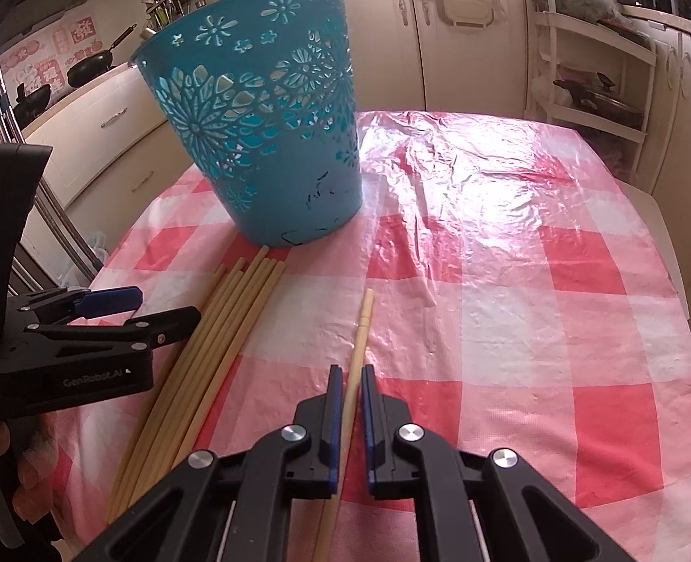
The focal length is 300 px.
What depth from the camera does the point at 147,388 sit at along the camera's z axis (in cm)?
9.9

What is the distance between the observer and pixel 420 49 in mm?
752

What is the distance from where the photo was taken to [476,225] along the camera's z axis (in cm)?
17.8

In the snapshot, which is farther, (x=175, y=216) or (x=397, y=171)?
(x=175, y=216)

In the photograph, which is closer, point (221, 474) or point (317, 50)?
point (221, 474)

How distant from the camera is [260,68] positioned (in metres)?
0.106

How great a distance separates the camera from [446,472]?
5.9 centimetres

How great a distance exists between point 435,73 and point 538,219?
0.934m

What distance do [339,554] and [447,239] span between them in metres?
0.172

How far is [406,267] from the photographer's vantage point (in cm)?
16.5

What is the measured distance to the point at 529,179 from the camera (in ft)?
0.664

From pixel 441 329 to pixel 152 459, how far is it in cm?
16.4

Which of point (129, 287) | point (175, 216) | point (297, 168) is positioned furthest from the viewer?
point (175, 216)

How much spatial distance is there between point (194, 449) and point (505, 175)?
0.281 metres

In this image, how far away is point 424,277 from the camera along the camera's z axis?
0.517 feet

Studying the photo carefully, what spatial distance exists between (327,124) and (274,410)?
5.77 inches

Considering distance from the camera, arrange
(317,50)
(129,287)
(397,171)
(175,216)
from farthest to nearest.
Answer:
(175,216)
(397,171)
(129,287)
(317,50)

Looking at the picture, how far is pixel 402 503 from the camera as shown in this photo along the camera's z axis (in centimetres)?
8.7

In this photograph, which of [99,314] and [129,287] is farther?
[129,287]

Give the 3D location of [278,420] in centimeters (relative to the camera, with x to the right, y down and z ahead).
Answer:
(-3.0, 6.1, 12.0)

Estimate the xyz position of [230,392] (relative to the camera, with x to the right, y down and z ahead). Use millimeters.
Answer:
(-57, 54, 133)

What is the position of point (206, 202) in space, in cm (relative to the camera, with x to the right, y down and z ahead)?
(-13.9, -8.1, 27.1)

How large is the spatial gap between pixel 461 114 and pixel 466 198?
18.8cm
